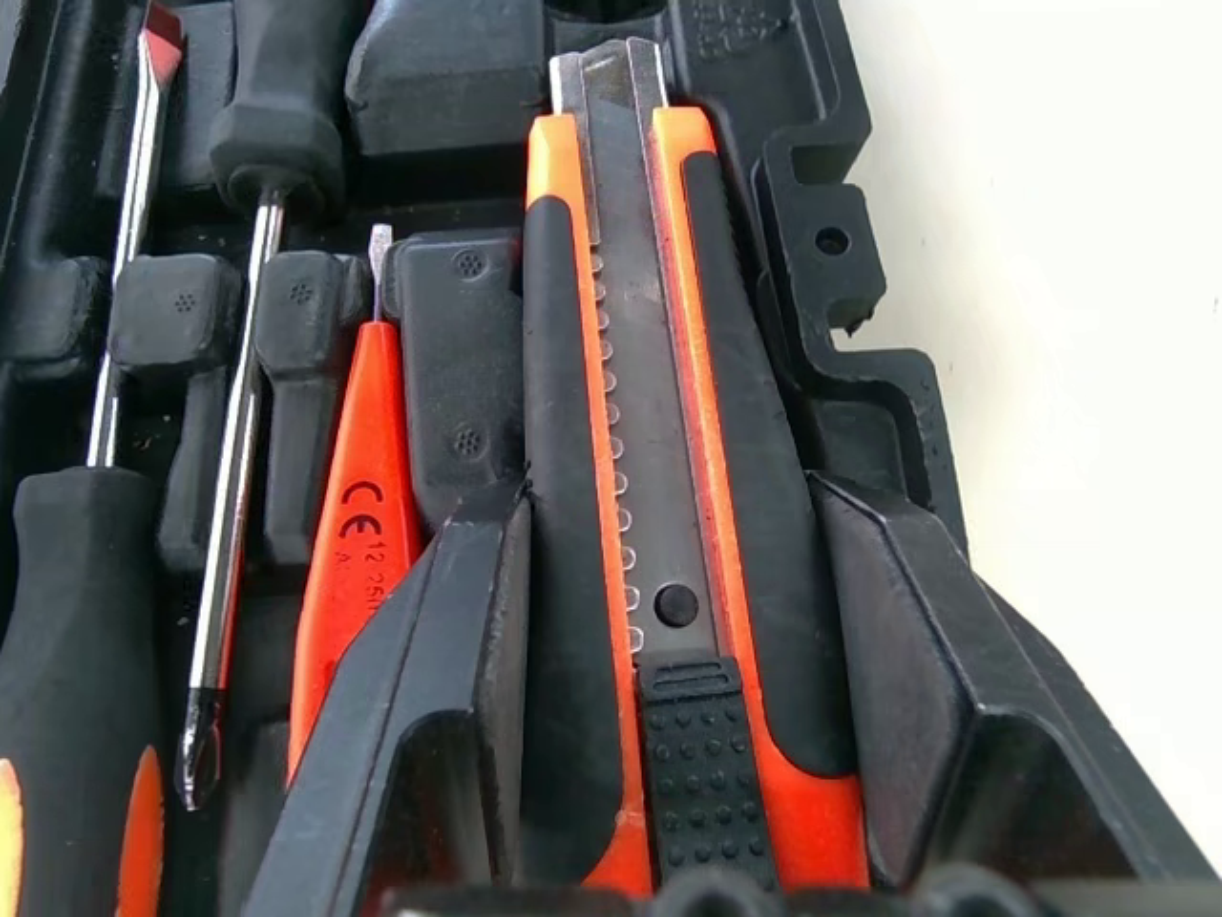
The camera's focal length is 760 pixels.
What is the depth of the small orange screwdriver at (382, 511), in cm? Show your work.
Real size ≈ 1.3 cm
Edges: (325, 501), (417, 518)
Size in the image = √((417 - 325)² + (518 - 501)²) = 94 px
Distance from the camera = focal length × real size / size in the image = 760 × 1.3 / 94 = 10.5 cm
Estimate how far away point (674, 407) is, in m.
0.093
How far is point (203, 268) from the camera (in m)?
0.113
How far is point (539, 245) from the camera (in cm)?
10.0
